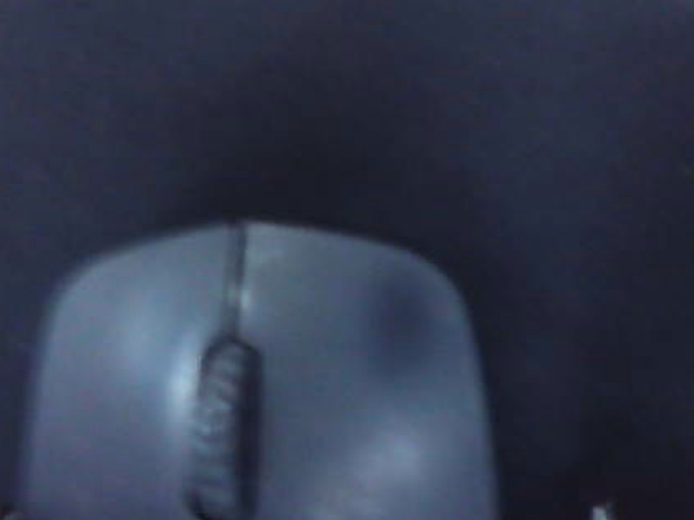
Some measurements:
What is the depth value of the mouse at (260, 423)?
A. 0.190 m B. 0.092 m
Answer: B
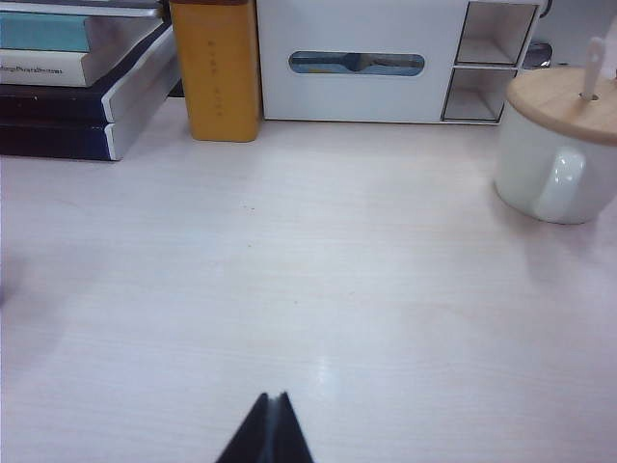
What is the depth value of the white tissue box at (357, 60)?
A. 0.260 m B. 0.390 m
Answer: B
